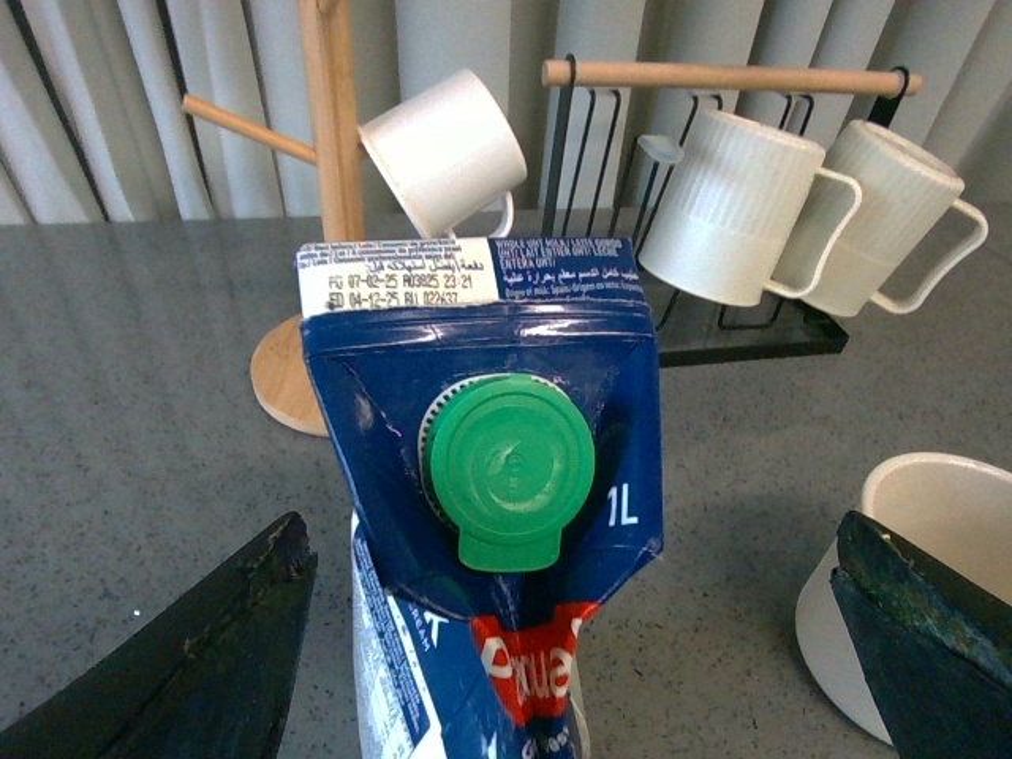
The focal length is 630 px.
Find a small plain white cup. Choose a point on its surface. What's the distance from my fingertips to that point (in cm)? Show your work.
Where the fingertips would meet: pixel (561, 521), depth ≈ 10.2 cm
Small plain white cup: pixel (911, 188), depth ≈ 35.2 cm
Ahead = object depth − fingertip depth = 35.2 − 10.2 = 25.0 cm
Right of the fingertips ≈ 22.0 cm
Down from the fingertips ≈ -13.4 cm
Distance = √(ahead² + right² + down²) = √(25.0² + 22.0² + (-13.4)²) = 35.9 cm
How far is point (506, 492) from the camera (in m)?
0.11
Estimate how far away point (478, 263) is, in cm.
12.4
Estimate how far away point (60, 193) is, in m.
0.51
